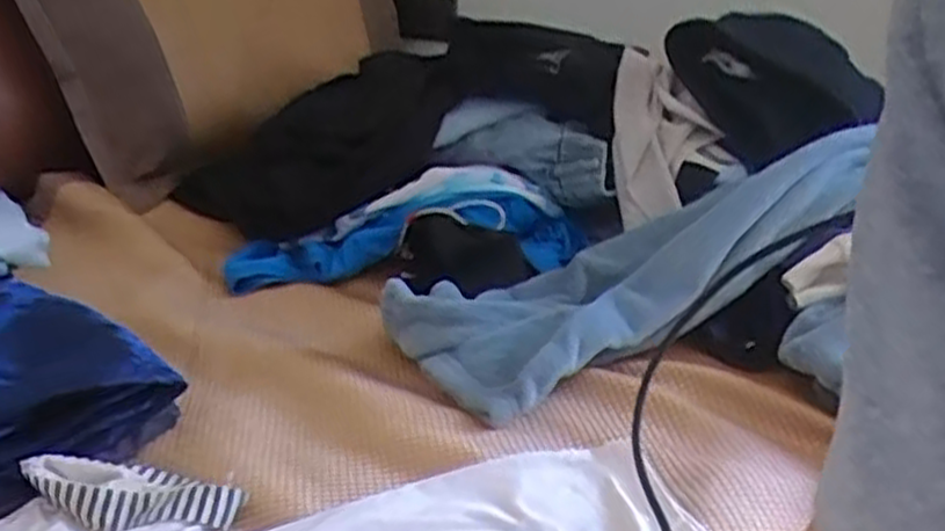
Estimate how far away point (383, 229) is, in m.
0.93
